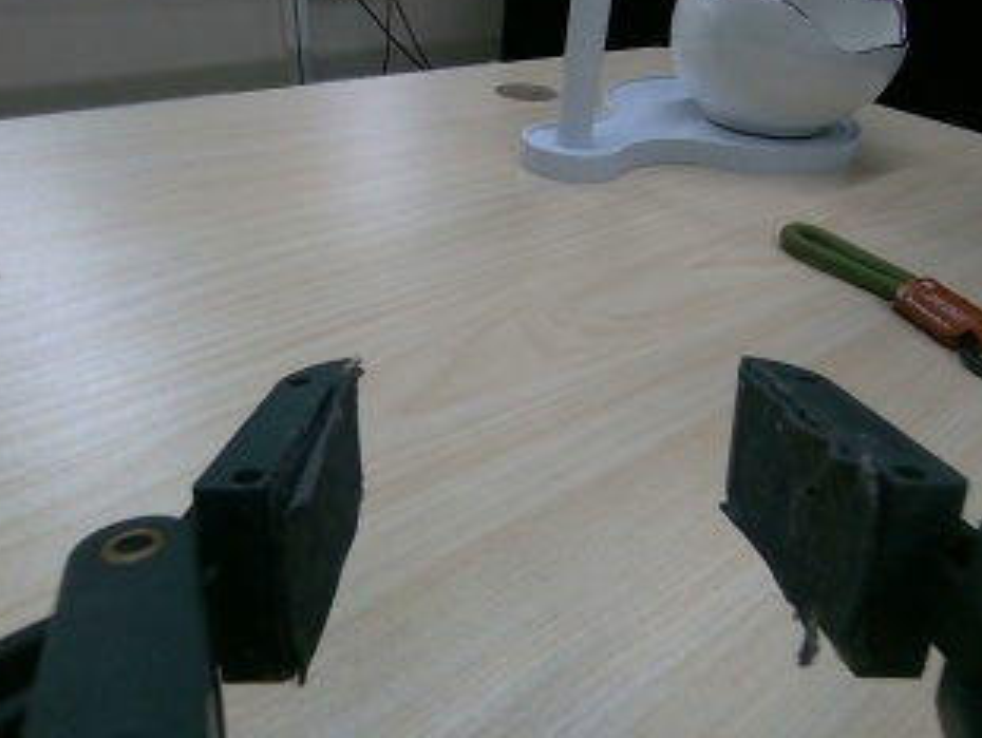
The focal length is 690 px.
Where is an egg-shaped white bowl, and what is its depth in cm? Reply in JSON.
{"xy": [790, 45], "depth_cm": 36.3}
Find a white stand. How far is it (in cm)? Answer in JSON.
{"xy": [654, 128], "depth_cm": 41.3}
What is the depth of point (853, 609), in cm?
7.3
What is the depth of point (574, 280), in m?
0.285
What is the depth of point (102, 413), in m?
0.200
